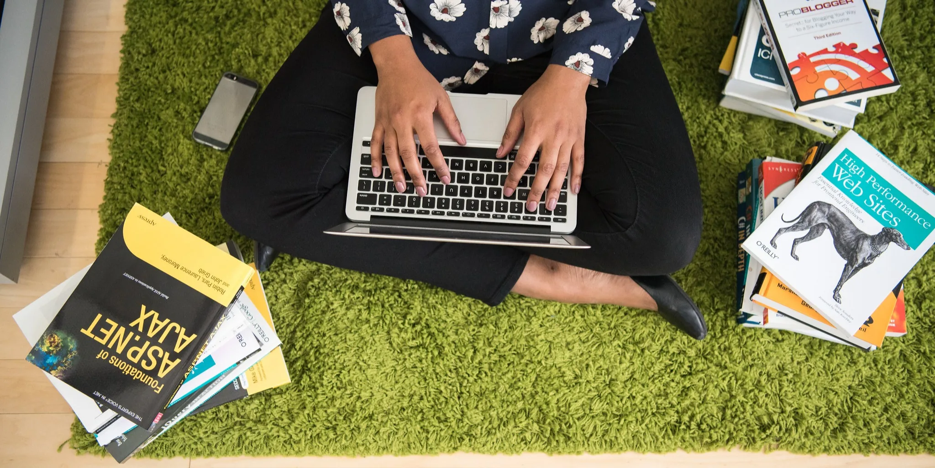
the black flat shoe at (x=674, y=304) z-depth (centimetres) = 100.7
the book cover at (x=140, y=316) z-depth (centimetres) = 91.5
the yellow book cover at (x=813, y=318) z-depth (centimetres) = 97.8
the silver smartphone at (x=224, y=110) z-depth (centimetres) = 111.1
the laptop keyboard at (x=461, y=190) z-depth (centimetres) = 85.9
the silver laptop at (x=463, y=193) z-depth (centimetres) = 85.9
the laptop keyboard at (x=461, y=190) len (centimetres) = 25.7
